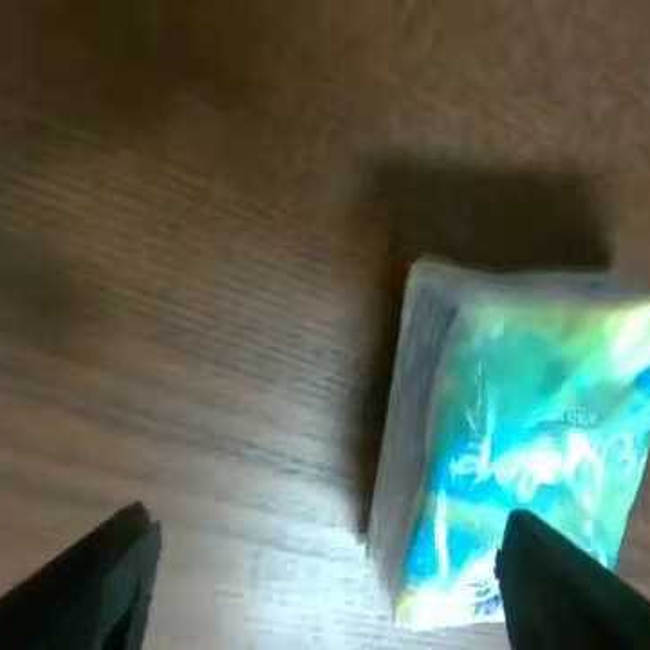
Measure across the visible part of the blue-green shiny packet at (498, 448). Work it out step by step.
Real size ~ 5.4 cm
Endpoints: (386, 431), (643, 472)
Size in pixels = sqrt((643 - 386)**2 + (472 - 431)**2) = 260 px
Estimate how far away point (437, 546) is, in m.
0.12
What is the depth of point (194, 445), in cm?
12.5
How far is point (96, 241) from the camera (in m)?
0.11
